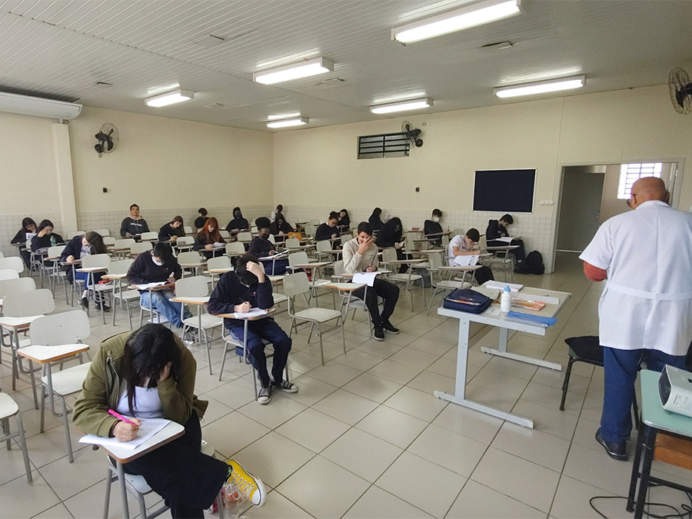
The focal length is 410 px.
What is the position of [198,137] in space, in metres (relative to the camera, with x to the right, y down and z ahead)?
(-3.79, -3.13, 10.16)

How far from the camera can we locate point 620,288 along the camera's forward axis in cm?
266

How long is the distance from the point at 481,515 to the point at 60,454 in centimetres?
254

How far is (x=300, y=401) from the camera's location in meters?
3.31

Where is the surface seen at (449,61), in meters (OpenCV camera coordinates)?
(1.34, -2.64, 5.65)

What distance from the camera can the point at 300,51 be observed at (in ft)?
16.6

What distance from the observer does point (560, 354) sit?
451cm

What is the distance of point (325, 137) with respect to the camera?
11.4 metres

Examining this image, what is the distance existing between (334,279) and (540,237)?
5.39 m

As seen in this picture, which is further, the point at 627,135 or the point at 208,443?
the point at 627,135

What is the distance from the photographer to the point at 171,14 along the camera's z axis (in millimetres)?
3821

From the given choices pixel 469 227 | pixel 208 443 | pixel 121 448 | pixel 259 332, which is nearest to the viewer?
pixel 121 448

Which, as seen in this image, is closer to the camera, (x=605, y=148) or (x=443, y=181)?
(x=605, y=148)

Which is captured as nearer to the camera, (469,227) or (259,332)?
(259,332)

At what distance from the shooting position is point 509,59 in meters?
5.69

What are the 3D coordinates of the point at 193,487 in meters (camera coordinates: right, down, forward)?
(-0.68, 1.01, 1.75)

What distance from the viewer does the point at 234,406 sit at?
3.18 m

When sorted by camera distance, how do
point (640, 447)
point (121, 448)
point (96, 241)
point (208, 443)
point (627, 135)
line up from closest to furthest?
point (121, 448) → point (640, 447) → point (208, 443) → point (96, 241) → point (627, 135)

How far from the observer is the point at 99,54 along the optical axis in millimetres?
4884

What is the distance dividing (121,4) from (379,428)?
4.26 metres

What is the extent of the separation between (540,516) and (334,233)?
21.7ft

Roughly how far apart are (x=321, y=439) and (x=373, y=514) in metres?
0.71

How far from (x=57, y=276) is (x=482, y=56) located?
24.6 ft
